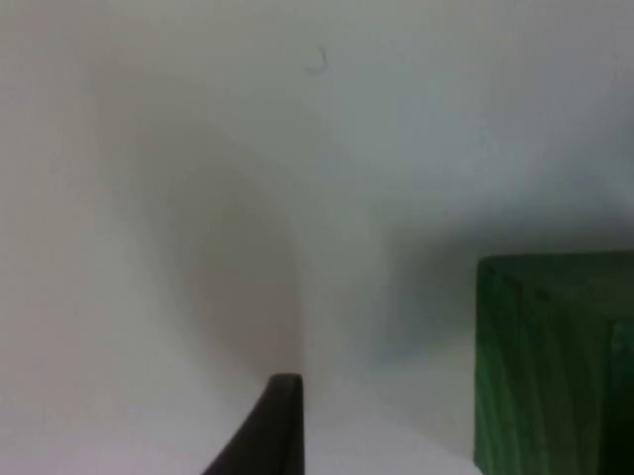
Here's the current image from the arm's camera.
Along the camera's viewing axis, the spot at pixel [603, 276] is 11.5 cm out.
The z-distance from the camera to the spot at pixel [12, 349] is 12.9 cm.
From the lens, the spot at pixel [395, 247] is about 13.5 cm away.
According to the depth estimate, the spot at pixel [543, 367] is 10.6 cm from the camera.
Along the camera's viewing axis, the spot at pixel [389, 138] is 13.1 cm out.
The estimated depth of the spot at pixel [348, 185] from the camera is 13.1 cm.
